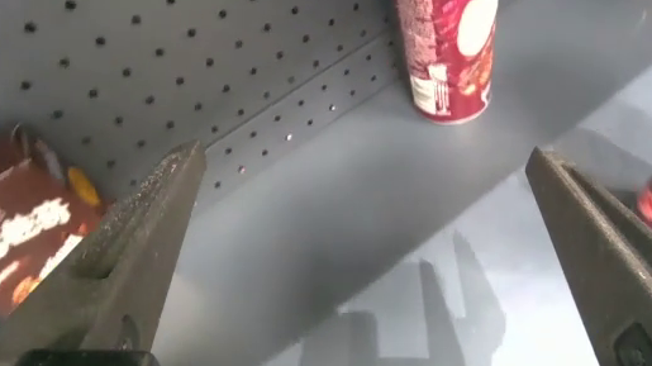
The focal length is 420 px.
Query: Say the depth of the spot at (424, 255). In centimetres, please.
Result: roughly 29.5 cm
Query: the depth at the spot at (407, 269), in centimetres?
Result: roughly 29.2 cm
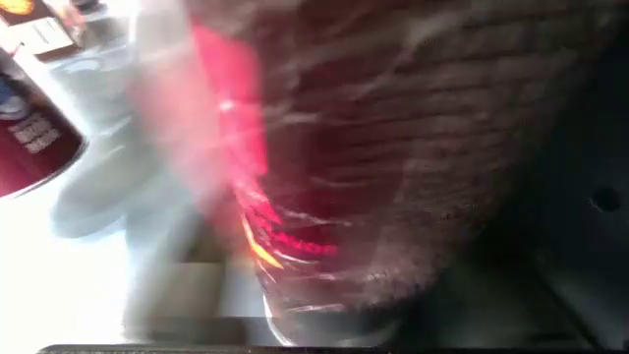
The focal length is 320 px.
Query: Say the depth of the spot at (129, 87). In centimetres, please.
Result: roughly 33.3 cm
Query: the depth at the spot at (49, 261), in centimetres?
Result: roughly 20.7 cm
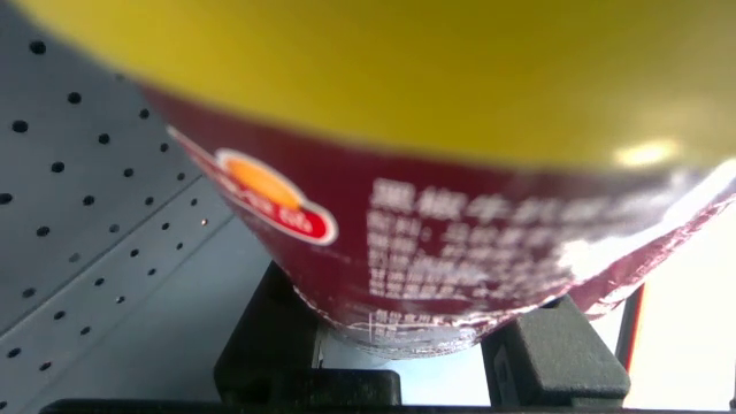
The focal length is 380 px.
Query: Say the depth of the spot at (47, 281). In centimetres, please.
Result: roughly 20.2 cm
Query: the depth at the spot at (28, 129), in centimetres?
Result: roughly 16.8 cm
